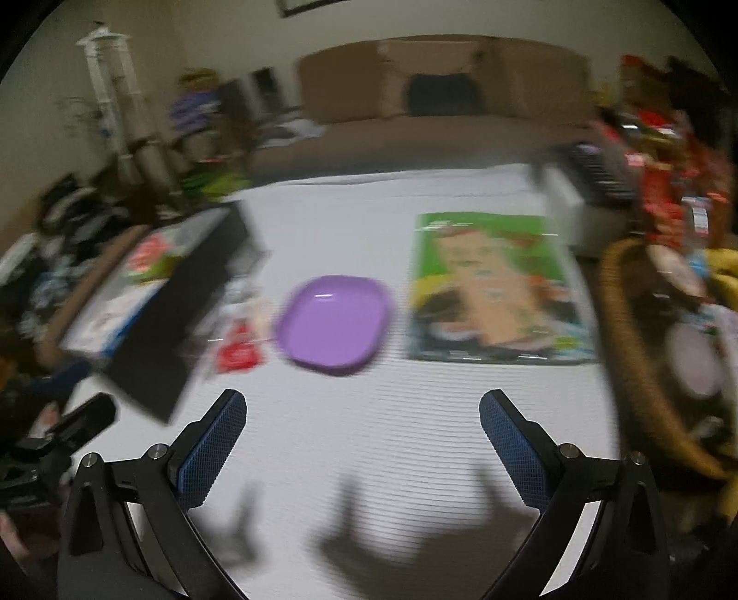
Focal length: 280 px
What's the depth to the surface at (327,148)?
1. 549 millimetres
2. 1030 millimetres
2
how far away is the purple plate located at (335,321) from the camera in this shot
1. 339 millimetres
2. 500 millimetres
1
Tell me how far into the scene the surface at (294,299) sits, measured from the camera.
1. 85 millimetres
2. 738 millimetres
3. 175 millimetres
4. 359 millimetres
4
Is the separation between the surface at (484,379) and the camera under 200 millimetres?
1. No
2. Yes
1
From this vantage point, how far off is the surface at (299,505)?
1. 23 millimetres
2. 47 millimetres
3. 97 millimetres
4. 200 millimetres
4
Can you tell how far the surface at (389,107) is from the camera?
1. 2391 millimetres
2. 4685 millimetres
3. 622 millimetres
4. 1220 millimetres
4
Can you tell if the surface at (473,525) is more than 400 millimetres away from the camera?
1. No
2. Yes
1
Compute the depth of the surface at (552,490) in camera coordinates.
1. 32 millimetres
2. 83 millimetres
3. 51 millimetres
3
